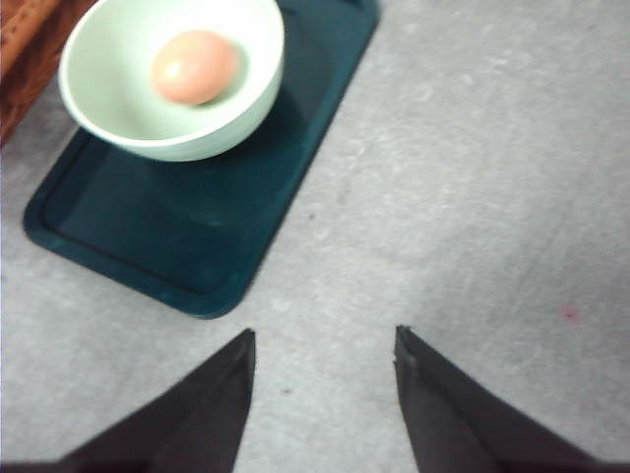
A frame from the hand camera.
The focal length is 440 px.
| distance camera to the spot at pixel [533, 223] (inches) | 11 |
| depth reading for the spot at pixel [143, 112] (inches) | 12 |
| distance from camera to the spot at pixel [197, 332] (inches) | 11 |
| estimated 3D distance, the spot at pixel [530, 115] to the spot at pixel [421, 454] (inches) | 10 |
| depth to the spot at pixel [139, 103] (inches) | 12 |
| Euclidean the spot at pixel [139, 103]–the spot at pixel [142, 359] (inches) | 6 |
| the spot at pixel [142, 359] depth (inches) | 10 |
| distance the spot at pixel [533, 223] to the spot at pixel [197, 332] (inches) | 8 |
